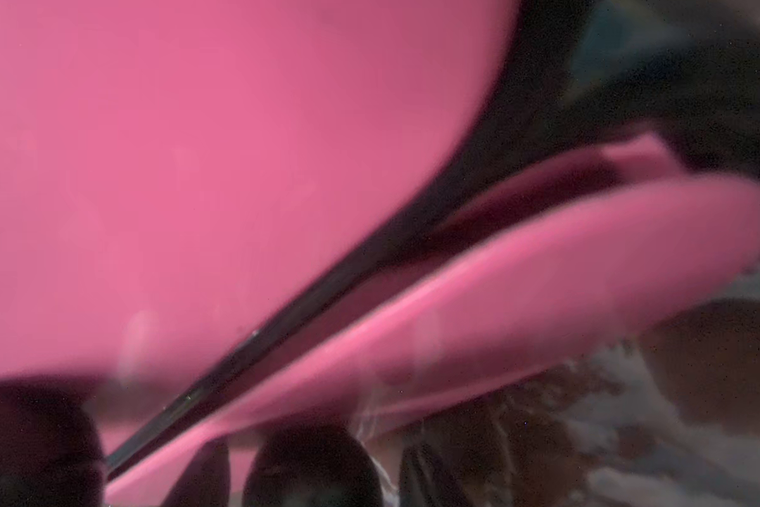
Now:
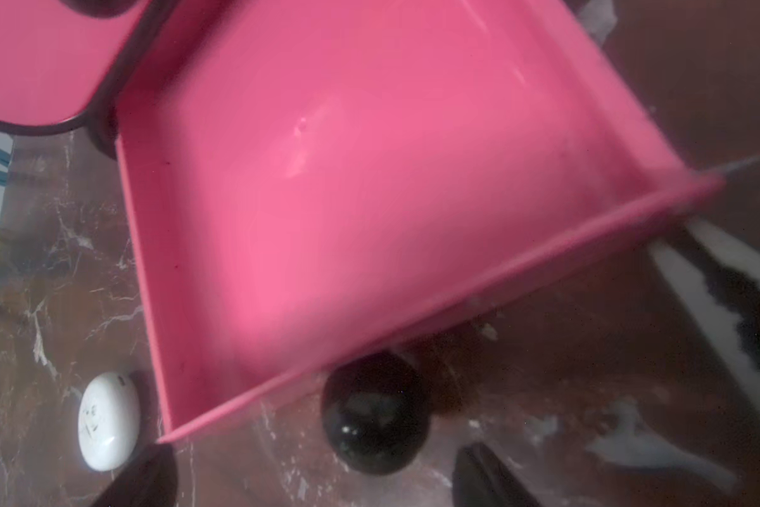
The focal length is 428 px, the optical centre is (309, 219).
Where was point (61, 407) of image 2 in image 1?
out of view
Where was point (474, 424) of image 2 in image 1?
moved
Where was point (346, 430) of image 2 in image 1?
moved
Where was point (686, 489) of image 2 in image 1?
moved
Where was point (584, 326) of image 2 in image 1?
moved
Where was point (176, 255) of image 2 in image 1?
out of view
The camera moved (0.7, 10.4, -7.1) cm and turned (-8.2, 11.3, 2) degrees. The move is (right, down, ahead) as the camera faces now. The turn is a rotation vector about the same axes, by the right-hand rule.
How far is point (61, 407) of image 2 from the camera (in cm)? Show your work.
Match in image 1: out of view, so can't triangulate
Depth by eye ≈ 32.8 cm
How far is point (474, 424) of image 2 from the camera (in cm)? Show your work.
Match in image 1: it moved, so can't triangulate
Depth by eye ≈ 12.5 cm
